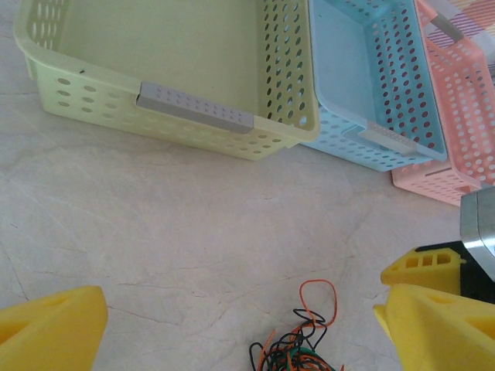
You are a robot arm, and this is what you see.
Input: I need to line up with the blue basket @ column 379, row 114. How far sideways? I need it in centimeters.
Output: Probably 20.0 cm to the right.
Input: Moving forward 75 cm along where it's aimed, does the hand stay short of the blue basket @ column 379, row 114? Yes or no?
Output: No.
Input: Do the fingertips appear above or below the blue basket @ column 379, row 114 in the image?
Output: In the image, the fingertips are below the blue basket @ column 379, row 114.
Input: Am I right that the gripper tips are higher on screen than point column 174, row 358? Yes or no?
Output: Yes.
